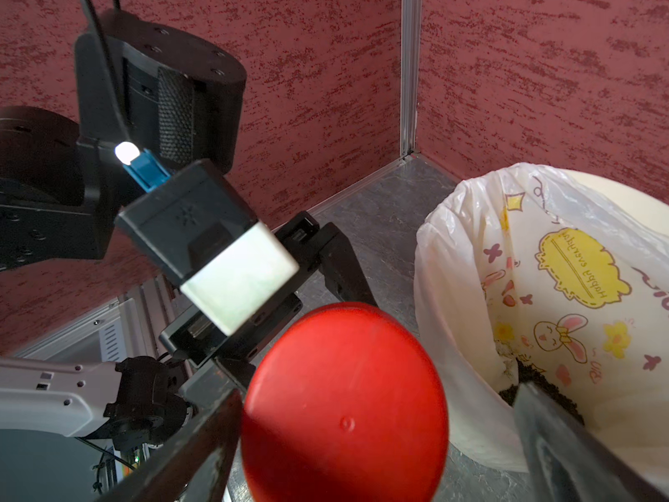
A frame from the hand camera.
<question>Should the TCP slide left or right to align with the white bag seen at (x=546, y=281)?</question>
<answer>right</answer>
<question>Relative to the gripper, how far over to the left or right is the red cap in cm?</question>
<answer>left 0.9 centimetres</answer>
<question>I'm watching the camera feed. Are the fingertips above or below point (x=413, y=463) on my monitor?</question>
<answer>above</answer>
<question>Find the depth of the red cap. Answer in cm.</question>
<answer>8.4 centimetres</answer>
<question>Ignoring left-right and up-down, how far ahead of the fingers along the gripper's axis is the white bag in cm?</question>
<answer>22.5 centimetres</answer>
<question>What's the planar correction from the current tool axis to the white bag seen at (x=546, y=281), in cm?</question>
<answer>right 20.4 centimetres and down 10.0 centimetres</answer>
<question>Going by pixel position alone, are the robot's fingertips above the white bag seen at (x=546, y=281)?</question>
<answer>no</answer>
